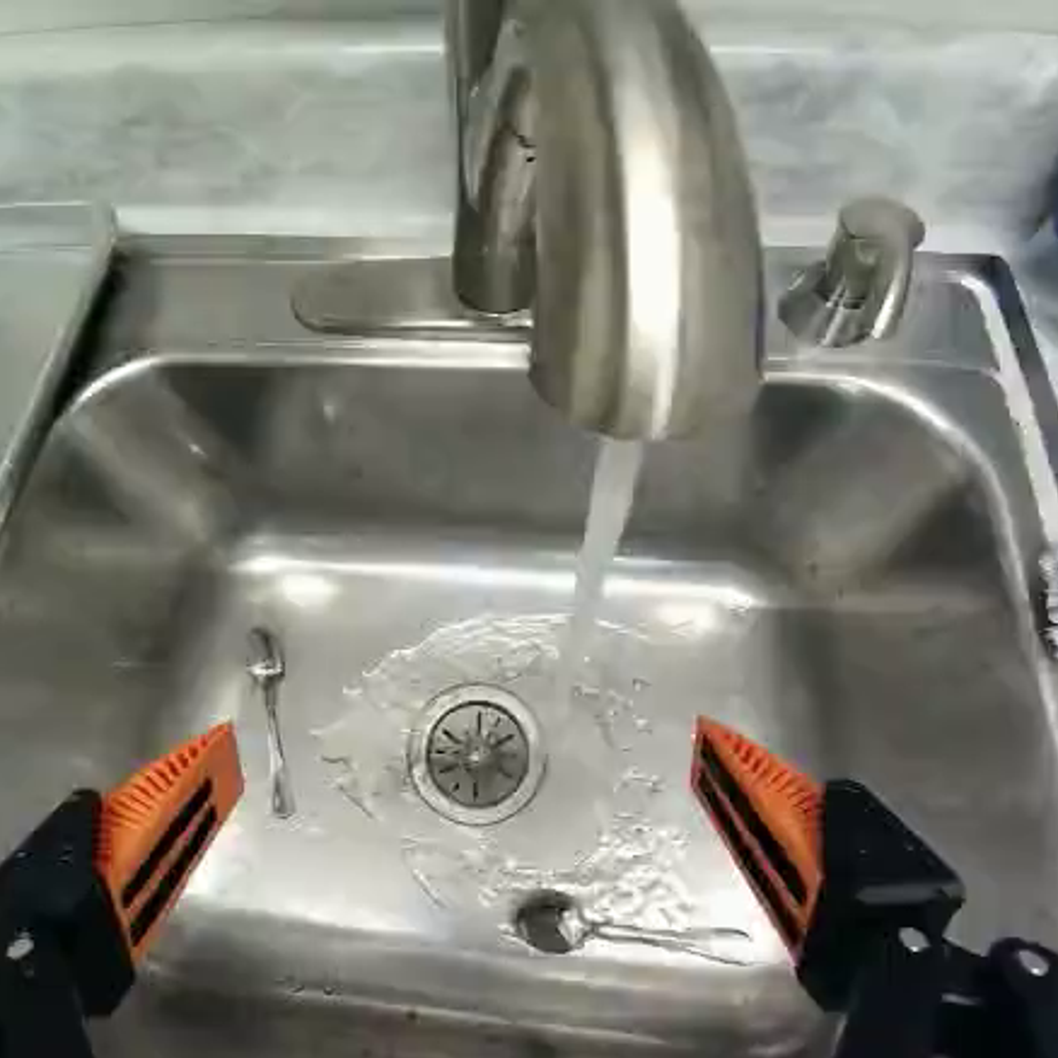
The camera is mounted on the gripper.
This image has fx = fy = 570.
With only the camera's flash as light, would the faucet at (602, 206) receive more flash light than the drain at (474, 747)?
Yes.

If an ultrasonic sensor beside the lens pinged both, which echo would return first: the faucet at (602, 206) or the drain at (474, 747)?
The faucet.

